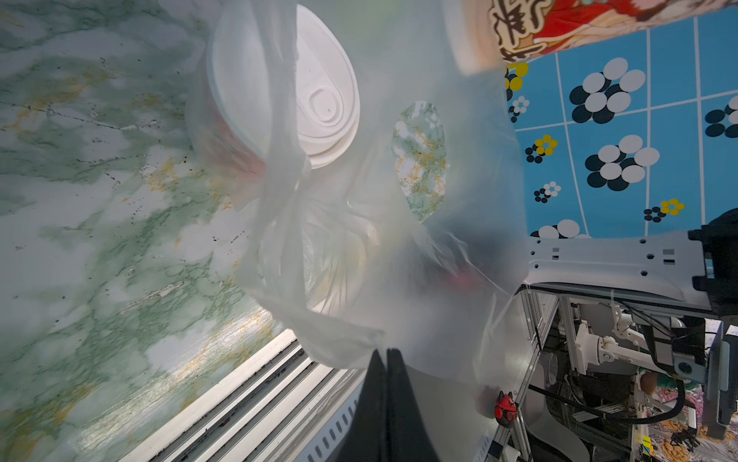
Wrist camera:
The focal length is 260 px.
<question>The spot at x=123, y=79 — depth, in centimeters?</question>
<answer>About 22.4 cm.</answer>
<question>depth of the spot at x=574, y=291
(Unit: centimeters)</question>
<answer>About 33.4 cm.</answer>
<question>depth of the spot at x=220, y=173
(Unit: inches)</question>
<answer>About 10.3 in.</answer>
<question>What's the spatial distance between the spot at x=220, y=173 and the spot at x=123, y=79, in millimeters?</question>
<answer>About 100 mm.</answer>
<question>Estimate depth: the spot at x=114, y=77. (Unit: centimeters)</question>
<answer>About 22.0 cm.</answer>
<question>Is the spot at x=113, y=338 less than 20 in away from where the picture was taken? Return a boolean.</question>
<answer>True</answer>
